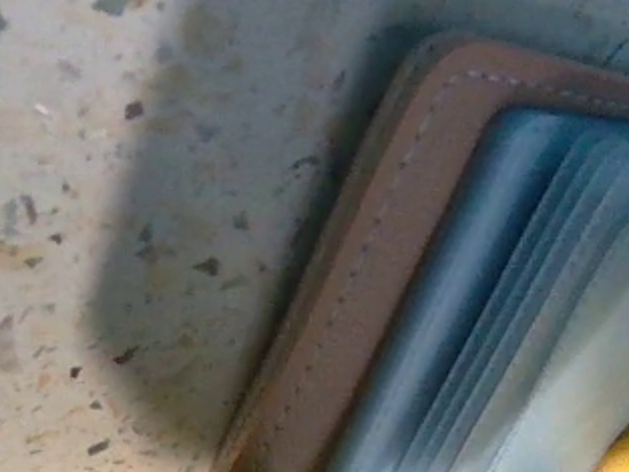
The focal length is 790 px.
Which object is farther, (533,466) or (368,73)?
(533,466)

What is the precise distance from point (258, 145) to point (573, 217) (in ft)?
0.13

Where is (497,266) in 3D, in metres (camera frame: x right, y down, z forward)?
(0.020, 0.003, 0.087)

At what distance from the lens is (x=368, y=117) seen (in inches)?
2.89

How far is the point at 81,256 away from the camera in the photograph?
62 mm

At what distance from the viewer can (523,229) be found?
0.282 ft

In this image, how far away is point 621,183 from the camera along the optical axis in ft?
0.29

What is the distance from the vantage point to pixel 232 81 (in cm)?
6.2

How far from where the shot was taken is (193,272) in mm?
70

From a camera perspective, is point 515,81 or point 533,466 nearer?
point 515,81

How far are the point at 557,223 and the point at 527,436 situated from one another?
0.04m

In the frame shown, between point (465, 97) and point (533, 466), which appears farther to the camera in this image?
point (533, 466)

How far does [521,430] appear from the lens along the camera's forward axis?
0.353ft

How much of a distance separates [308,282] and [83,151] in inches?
1.17

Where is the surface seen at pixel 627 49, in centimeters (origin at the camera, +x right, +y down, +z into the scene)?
(3.6, -2.2, 9.4)

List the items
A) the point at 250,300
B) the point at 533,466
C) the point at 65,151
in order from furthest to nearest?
the point at 533,466 → the point at 250,300 → the point at 65,151

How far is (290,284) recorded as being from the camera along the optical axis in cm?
7.9

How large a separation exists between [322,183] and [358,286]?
0.01 m

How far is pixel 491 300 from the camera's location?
0.291 feet

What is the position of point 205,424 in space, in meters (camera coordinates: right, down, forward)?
(-0.012, 0.020, 0.083)

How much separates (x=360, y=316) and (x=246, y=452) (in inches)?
0.78

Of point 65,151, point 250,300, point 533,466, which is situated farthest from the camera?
point 533,466
